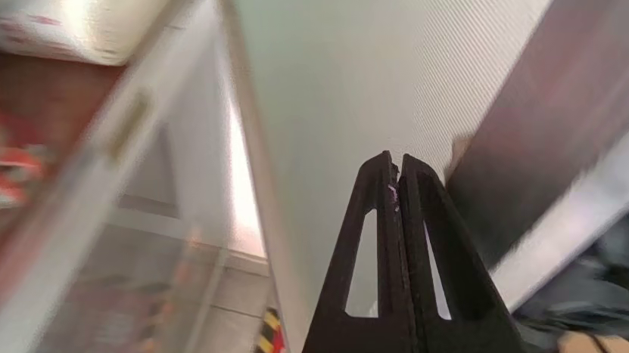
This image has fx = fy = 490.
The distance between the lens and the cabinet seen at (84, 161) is 0.446 metres.
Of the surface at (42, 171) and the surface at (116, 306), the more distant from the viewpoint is the surface at (116, 306).
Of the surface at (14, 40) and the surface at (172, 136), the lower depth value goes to the surface at (14, 40).
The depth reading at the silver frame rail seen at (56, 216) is 0.415 metres.
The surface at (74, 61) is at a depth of 0.477 metres.
